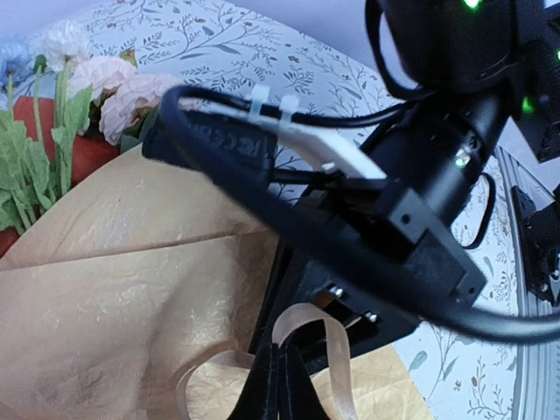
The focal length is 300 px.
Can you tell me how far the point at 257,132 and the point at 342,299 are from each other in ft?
0.247

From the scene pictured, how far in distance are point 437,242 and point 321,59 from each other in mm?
377

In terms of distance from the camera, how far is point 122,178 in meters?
0.158

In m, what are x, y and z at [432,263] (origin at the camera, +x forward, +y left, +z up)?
(0.091, -0.053, -0.020)

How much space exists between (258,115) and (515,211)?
471 millimetres

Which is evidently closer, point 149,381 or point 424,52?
point 424,52

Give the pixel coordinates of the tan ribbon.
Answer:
[343,372]

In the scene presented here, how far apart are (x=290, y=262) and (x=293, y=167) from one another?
0.496 feet

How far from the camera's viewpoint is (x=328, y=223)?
0.385 ft

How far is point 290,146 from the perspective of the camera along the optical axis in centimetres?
11.8

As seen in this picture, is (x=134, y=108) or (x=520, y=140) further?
(x=520, y=140)

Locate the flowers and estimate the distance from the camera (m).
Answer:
[114, 87], 0.189 m

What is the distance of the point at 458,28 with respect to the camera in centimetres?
7.7

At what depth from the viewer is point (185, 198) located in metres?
0.165

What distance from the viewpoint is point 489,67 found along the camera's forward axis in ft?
0.292

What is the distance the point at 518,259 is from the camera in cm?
31.2

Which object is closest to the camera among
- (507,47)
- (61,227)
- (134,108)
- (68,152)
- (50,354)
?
(507,47)

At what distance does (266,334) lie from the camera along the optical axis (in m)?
0.125

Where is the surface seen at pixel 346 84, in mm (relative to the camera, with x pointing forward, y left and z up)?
(377, -95, 166)
